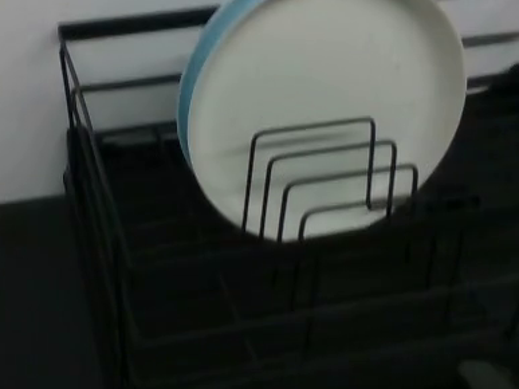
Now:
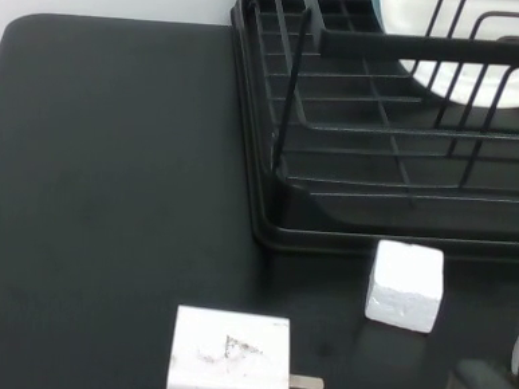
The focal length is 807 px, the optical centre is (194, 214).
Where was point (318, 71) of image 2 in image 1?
[155, 235]
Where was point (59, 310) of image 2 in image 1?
out of view
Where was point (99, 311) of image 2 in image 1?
out of view
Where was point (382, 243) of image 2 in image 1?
out of view
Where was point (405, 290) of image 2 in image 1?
out of view
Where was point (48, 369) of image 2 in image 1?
out of view
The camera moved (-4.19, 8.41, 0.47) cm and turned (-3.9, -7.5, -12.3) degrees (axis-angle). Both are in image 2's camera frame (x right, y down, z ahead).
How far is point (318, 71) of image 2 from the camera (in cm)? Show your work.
In image 1: (155, 235)
Lens distortion: small
Without the rotation = (155, 235) rotated by (3.9, 7.5, 12.3) degrees = (262, 183)
Parallax in y = 183 - 71 = 112 px
Pixels from centre = 183 - 214 = -31 px
Depth = (focal length · move down - pixels from centre · move ahead) / parallax = (807 · 8.41 - (-31) · 0.47) / 112 = (6786.87 - (-14.57)) / 112 = 6801.44 / 112 = 60.7 cm
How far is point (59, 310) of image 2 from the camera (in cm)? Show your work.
In image 1: out of view, so can't triangulate
Depth by eye ≈ 41.8 cm
